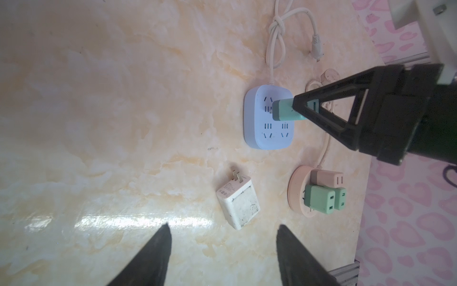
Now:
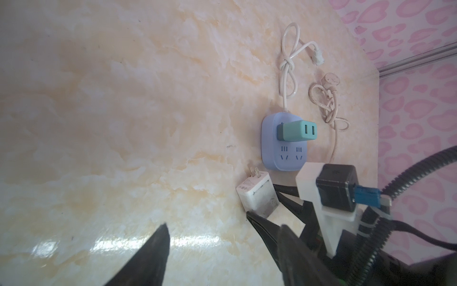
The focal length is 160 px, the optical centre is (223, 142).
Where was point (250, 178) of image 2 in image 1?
[232, 181]
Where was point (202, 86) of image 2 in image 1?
[182, 81]
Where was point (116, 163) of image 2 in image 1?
[77, 168]
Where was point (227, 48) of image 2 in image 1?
[214, 37]
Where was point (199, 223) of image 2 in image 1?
[172, 228]
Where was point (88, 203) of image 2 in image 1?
[45, 212]
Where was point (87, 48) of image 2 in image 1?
[35, 35]
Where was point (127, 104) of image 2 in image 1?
[89, 102]
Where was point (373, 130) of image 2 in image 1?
hidden
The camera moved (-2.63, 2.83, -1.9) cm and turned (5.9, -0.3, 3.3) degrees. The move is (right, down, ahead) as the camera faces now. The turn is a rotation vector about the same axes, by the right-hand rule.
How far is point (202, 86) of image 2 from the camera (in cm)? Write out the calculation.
Match in image 1: (182, 81)
Lens distortion: small
Without the rotation = (182, 81) rotated by (-5.9, 0.3, -3.3) degrees = (181, 102)
Parallax in x = 181 − 202 = -21 px
Pixels from centre = 181 − 223 = -42 px
Depth = (focal length × move right − pixels from centre × move ahead) / parallax = (160 × (-2.63) − (-42) × (-1.9)) / (-21) = (-420.8 − 79.8) / (-21) = -500.6 / (-21) = 23.8 cm
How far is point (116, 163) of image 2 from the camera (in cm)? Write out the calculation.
Match in image 1: (77, 168)
Lens distortion: small
Without the rotation = (77, 168) rotated by (-5.9, 0.3, -3.3) degrees = (77, 194)
Parallax in x = 77 − 116 = -39 px
Pixels from centre = 77 − 223 = -146 px
Depth = (focal length × move right − pixels from centre × move ahead) / parallax = (160 × (-2.63) − (-146) × (-1.9)) / (-39) = (-420.8 − 277.4) / (-39) = -698.2 / (-39) = 17.9 cm
